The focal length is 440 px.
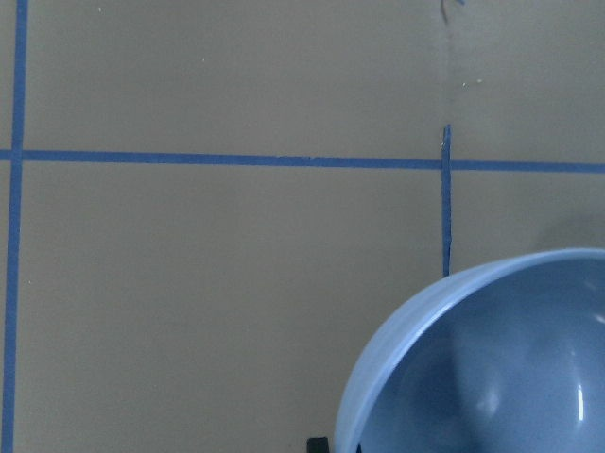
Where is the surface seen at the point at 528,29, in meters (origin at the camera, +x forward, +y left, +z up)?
(0.452, -0.233, 0.206)

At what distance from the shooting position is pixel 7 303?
38.5 cm

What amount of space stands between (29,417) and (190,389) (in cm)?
13.9

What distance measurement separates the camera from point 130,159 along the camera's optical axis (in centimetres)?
40.3

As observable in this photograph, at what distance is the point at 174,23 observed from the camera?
41.4cm

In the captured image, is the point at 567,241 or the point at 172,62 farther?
the point at 567,241

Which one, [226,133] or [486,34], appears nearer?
[226,133]

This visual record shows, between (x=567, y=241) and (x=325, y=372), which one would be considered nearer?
(x=325, y=372)

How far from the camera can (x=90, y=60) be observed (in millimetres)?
404

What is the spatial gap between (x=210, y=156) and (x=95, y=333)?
190mm

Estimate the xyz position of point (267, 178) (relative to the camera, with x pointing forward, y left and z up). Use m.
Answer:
(0.416, 0.034, 0.048)

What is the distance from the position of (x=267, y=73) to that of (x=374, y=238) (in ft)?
0.62

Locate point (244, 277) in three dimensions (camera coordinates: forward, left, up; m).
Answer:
(0.408, 0.054, -0.045)

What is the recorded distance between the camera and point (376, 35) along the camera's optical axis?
0.43 metres

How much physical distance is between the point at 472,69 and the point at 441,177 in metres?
0.12

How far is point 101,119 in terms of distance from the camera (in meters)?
0.40

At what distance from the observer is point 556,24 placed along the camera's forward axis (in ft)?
1.49

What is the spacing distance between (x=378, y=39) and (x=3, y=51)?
35.0cm

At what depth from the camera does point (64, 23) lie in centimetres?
40.3

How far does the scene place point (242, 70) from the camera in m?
0.42

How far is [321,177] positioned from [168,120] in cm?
15.3
